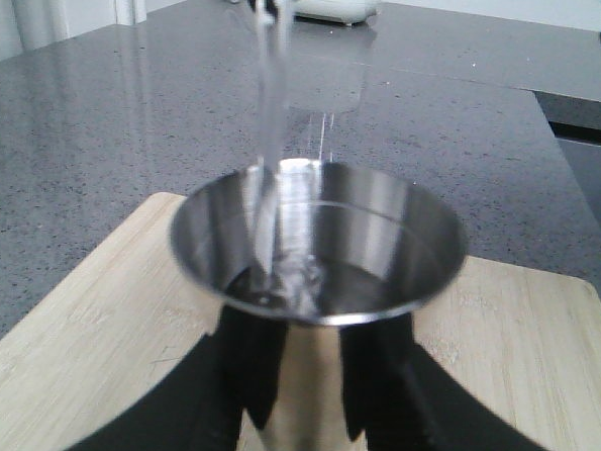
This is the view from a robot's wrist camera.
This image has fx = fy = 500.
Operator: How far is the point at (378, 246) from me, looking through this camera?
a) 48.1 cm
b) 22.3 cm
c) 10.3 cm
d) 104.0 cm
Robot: c) 10.3 cm
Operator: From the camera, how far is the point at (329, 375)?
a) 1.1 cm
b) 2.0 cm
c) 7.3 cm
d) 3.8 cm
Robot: c) 7.3 cm
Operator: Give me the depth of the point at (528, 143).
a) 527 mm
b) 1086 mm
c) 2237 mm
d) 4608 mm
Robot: a) 527 mm
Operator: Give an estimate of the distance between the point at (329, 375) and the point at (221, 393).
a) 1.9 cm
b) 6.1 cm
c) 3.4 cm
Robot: a) 1.9 cm
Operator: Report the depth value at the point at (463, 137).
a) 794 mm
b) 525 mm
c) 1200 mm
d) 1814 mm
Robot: b) 525 mm
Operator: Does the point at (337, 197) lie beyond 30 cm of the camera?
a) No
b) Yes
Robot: a) No
